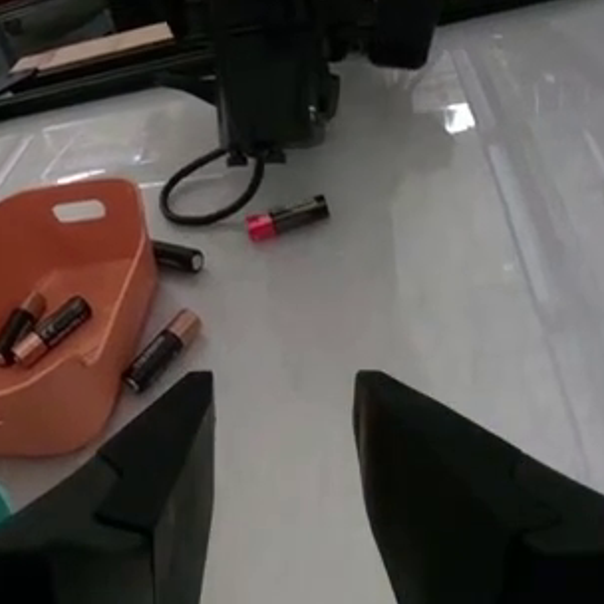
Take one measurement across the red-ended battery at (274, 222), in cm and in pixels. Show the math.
Real size ≈ 4.9 cm
Edge pixels: (246, 231), (326, 207)
Size in the image = √((326 − 246)² + (231 − 207)²) = 84 px
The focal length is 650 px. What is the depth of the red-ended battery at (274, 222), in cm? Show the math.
Depth = focal length × real size ÷ size in the image = 650 × 4.9 ÷ 84 = 37.9 cm
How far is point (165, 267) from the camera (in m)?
0.391
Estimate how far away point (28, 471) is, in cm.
30.3
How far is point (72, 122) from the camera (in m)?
0.598
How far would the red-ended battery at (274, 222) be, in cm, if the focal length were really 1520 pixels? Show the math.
Depth = focal length × real size ÷ size in the image = 1520 × 4.9 ÷ 84 = 88.7 cm
